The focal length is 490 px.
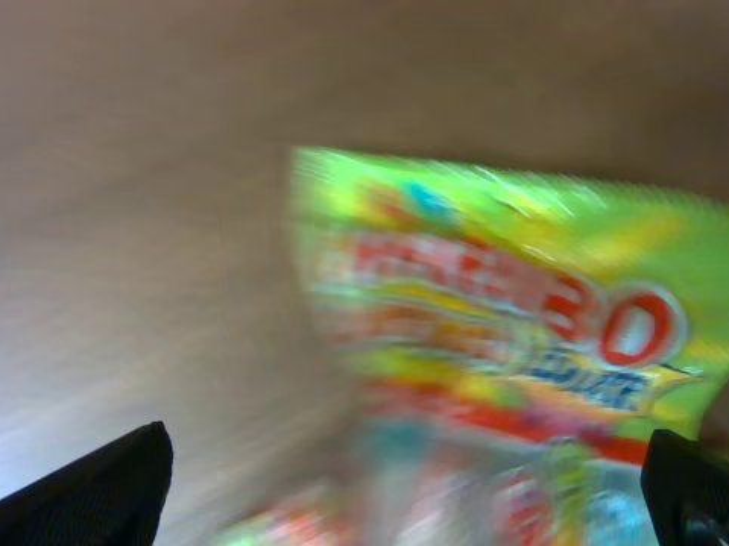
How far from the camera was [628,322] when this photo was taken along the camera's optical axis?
200 millimetres

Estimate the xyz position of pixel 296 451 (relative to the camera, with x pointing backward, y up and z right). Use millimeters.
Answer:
(-191, -68, -25)

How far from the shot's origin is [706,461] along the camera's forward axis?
0.073 meters

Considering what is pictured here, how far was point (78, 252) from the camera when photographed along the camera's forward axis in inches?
7.71

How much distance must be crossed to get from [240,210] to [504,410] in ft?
0.435

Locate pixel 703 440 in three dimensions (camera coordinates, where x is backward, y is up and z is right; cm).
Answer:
(-19.6, -7.1, 14.4)

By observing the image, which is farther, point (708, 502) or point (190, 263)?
point (190, 263)

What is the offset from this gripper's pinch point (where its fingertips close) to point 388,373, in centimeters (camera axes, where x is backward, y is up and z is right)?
(-10.0, -0.5, 0.2)

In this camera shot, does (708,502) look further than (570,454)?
No

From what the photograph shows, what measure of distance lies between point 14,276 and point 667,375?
0.859ft

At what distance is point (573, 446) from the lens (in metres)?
0.194

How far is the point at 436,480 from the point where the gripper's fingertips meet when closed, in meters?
0.110

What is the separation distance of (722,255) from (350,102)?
0.580ft

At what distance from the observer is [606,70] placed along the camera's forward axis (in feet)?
0.699

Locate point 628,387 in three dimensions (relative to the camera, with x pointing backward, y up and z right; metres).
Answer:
(-0.197, -0.048, 0.110)

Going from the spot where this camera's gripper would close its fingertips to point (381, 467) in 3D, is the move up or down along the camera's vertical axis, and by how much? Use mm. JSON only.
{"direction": "down", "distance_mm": 41}

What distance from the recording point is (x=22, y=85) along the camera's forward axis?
0.659ft

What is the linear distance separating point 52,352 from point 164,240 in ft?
0.187

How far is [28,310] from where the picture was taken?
19.3 cm

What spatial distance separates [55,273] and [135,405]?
0.058 metres

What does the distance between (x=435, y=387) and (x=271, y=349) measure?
0.217 feet

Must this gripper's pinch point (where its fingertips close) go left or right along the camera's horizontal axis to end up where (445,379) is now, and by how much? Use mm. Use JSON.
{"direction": "right", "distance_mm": 25}

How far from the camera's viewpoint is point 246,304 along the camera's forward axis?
7.75 inches

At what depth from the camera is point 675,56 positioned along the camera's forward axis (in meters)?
0.216

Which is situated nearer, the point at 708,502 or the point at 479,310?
the point at 708,502
